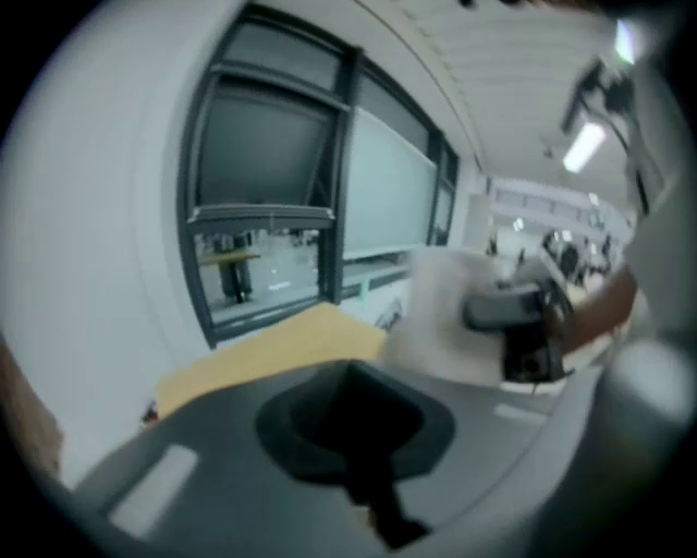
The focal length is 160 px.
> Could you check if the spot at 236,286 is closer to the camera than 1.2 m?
No.
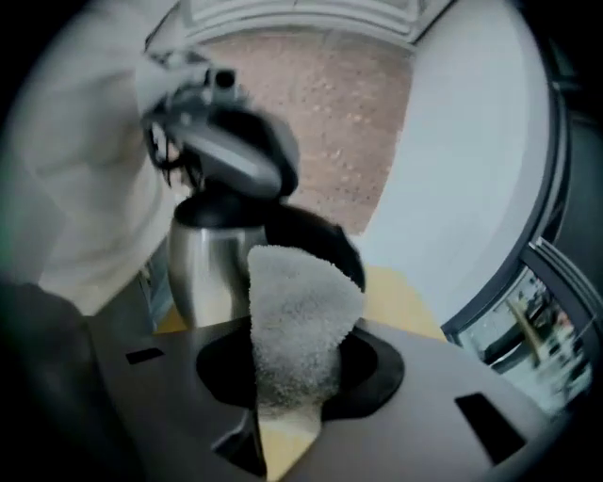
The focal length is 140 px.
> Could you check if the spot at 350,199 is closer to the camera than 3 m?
Yes.
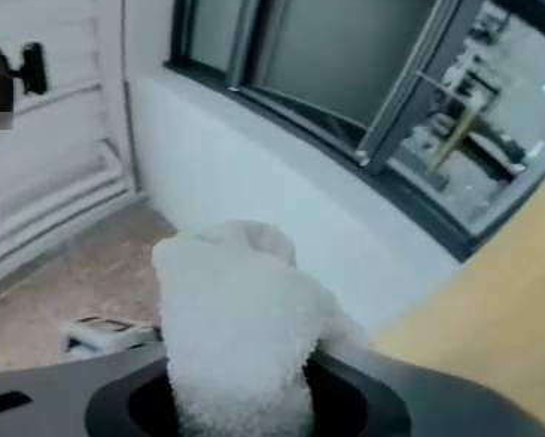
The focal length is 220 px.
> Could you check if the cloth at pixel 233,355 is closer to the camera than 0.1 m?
Yes.
